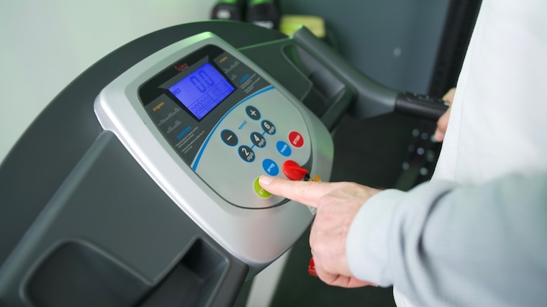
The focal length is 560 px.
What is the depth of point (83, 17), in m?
0.773
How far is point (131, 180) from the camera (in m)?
0.548
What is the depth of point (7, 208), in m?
0.506
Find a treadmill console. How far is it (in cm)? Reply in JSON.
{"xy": [217, 140], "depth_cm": 61.7}
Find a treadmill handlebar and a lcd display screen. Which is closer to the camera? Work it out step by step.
Treadmill handlebar: pixel (367, 85), depth ≈ 85.3 cm
Lcd display screen: pixel (202, 90), depth ≈ 64.4 cm
Comparison: 64.4 < 85.3
Answer: lcd display screen
